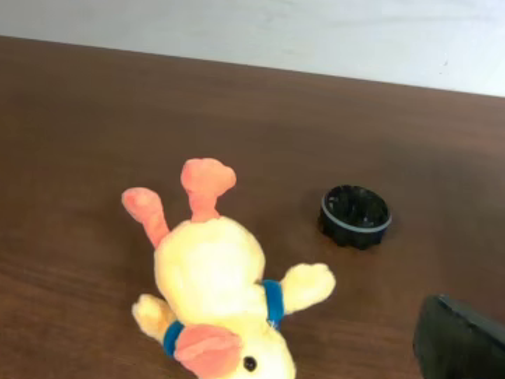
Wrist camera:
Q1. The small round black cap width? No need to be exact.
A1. My estimate is 2 in.

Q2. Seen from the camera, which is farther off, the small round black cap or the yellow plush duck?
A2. The small round black cap is deeper.

